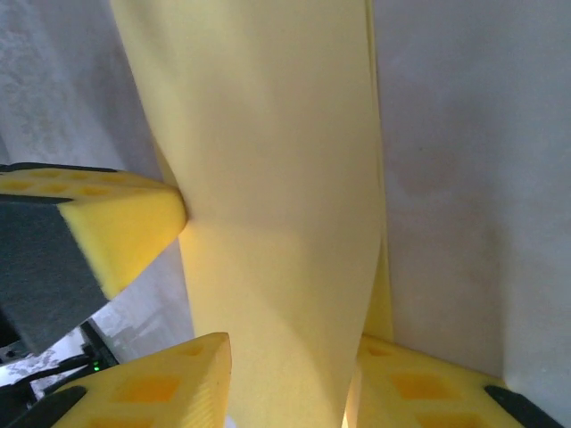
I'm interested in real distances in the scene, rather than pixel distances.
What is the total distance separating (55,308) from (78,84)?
126 millimetres

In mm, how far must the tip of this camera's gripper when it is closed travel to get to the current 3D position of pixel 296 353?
17

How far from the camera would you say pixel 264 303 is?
0.373 feet

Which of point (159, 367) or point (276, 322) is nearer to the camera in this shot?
point (159, 367)

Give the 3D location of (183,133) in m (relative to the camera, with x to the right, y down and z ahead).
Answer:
(-0.034, -0.028, 0.118)

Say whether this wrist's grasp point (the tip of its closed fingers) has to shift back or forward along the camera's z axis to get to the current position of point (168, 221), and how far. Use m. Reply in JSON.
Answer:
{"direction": "forward", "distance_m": 0.033}

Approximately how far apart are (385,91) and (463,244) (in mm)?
31

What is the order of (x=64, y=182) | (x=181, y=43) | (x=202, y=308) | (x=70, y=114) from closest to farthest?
1. (x=181, y=43)
2. (x=64, y=182)
3. (x=202, y=308)
4. (x=70, y=114)

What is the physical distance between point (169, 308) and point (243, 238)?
103 millimetres

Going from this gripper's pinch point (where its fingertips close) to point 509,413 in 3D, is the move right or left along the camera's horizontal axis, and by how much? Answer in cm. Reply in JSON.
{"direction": "right", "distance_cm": 3.6}

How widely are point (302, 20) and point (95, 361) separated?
0.444 metres

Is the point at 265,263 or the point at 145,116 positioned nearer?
the point at 265,263

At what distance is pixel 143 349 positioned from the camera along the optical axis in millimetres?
269

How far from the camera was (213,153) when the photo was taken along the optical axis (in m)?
0.108

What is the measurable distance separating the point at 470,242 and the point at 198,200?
9.0 cm

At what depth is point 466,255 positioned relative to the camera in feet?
0.202

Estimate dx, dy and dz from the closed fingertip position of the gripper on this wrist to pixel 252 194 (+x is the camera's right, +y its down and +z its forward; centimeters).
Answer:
(-1.0, -4.2, 0.7)

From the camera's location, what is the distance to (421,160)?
0.062 m

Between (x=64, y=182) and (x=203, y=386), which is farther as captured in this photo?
(x=64, y=182)

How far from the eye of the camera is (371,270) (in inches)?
3.05

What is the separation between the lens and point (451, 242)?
0.063m

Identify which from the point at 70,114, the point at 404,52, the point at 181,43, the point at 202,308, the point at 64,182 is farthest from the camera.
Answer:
the point at 70,114

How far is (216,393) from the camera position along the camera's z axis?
3.06 inches

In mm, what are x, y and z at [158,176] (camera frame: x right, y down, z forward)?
(-53, -17, 145)

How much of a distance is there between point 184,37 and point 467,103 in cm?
8.1

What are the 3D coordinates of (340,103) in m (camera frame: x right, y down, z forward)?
(0.011, -0.023, 0.070)

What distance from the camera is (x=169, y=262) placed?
168 millimetres
